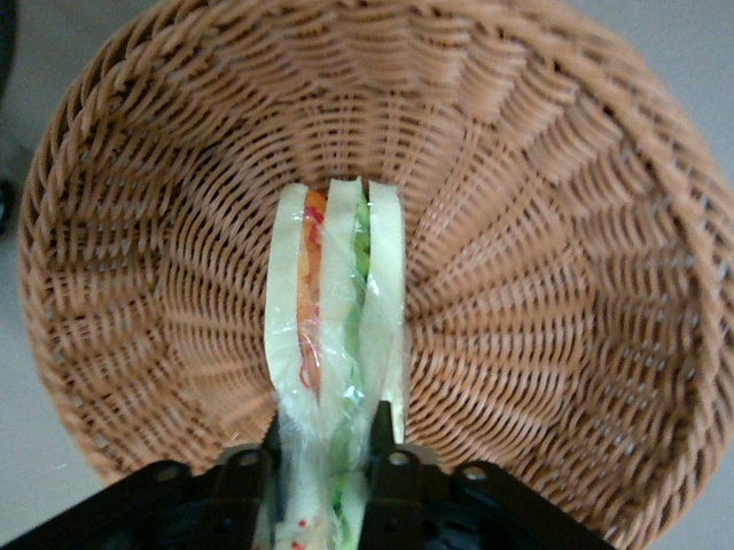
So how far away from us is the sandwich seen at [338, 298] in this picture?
~5.9 inches.
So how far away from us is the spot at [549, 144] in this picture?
~6.5 inches.
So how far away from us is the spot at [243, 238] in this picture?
~8.4 inches.
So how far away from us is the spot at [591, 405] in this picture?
~8.1 inches.
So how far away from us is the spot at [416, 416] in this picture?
~8.9 inches.
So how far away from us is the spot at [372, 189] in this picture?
~6.8 inches.
